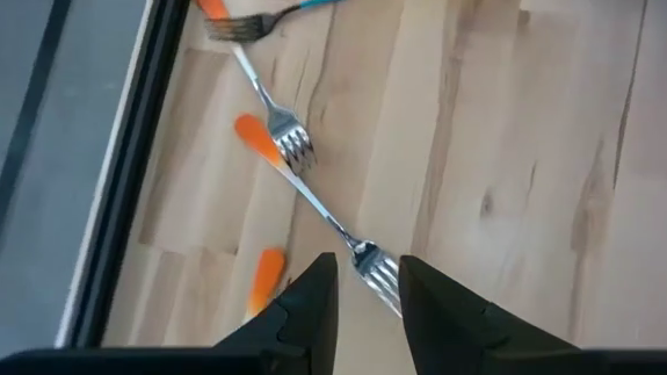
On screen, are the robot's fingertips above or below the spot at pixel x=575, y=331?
Above.
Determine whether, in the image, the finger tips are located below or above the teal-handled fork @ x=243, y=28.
Below.
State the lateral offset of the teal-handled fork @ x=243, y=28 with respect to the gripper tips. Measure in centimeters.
Left 8.8 cm.
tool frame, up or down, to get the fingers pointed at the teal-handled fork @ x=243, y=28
Up.
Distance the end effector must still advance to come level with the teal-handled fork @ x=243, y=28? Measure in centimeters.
24.9 cm.
